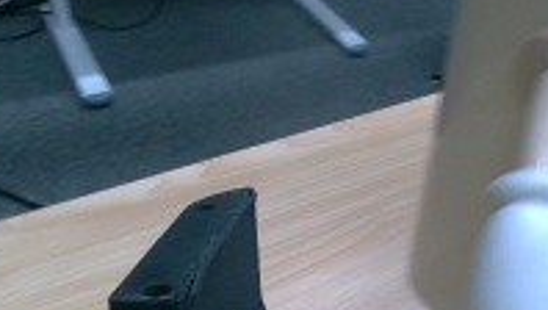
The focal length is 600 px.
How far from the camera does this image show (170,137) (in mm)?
1469

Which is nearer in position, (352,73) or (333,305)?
(333,305)

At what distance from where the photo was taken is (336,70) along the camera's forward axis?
1741 mm

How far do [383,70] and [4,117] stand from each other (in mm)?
981

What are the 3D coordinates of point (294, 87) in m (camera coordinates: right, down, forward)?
(0.062, -0.182, 1.661)

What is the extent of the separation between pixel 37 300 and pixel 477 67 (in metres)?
0.29

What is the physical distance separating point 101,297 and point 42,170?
1.06 metres

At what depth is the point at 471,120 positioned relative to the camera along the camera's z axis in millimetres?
211

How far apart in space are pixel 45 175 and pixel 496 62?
128.6 cm

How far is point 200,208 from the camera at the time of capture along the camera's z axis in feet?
0.30

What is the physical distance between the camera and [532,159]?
0.481 ft

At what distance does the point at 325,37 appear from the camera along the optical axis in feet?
6.15

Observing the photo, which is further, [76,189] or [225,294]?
[76,189]

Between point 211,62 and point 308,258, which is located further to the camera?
point 211,62

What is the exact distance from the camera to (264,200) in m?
0.44

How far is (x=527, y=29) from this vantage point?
0.17 metres

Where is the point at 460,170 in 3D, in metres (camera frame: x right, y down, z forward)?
(0.073, 0.006, 0.226)
